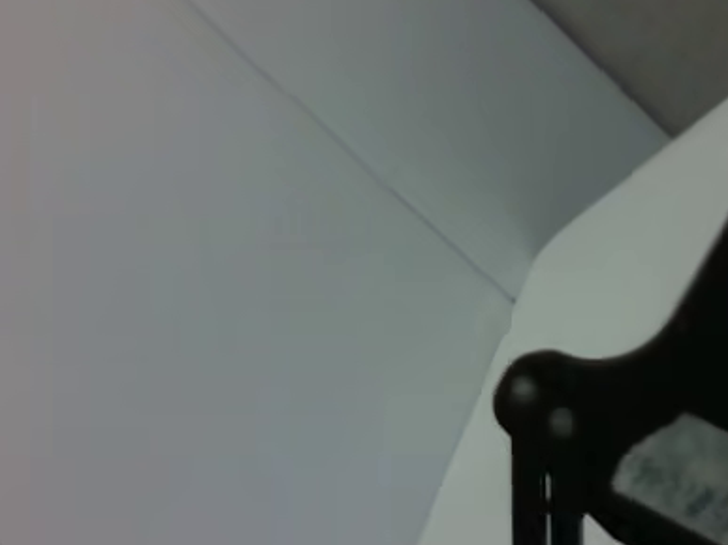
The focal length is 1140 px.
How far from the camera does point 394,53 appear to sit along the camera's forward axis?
0.841 meters

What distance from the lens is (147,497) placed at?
0.584m

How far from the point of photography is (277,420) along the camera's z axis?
64.9 centimetres

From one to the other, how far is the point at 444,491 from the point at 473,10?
0.406 meters

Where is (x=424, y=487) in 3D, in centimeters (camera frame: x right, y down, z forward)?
(3.7, 13.2, 69.4)

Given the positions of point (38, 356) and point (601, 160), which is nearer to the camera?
point (38, 356)

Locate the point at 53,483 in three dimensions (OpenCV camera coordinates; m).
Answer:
(-0.152, 0.104, 0.561)

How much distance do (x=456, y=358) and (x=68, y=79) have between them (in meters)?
0.296

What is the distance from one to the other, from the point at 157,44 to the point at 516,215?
289 mm

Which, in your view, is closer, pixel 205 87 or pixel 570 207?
pixel 205 87

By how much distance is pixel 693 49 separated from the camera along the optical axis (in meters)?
0.930

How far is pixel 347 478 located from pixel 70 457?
164 millimetres

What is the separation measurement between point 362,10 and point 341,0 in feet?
0.058

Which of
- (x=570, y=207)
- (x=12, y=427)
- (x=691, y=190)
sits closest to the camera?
(x=12, y=427)

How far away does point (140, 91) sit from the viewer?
0.695 meters

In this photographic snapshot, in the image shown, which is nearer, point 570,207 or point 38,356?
point 38,356

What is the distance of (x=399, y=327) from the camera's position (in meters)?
0.731

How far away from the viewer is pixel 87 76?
678 mm

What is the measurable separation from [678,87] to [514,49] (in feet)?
0.476

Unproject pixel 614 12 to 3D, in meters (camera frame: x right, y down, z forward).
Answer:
(0.203, -0.211, 0.939)

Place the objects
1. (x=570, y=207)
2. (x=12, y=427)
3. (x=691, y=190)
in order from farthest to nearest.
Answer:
(x=570, y=207) → (x=691, y=190) → (x=12, y=427)

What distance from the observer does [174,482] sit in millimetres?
596

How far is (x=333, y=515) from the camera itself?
0.644 metres
